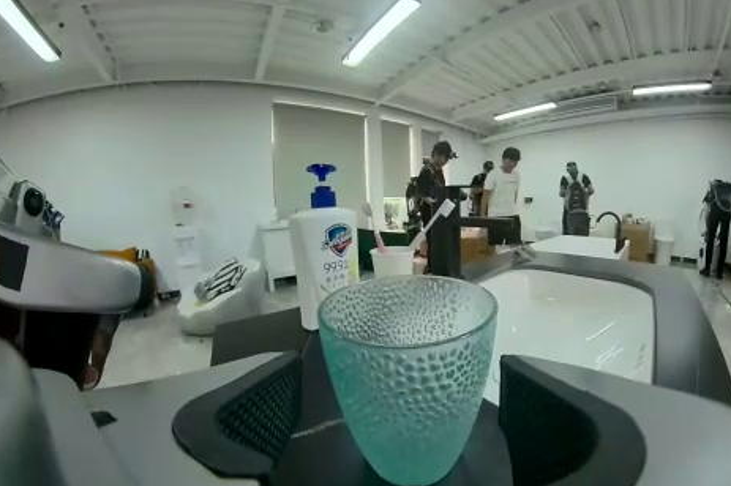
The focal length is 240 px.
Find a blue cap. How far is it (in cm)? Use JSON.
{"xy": [324, 199], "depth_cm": 26.6}
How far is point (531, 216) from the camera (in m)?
4.615
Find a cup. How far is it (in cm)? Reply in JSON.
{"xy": [398, 261], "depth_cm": 33.7}
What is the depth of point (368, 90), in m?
3.364
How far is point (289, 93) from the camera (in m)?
2.931
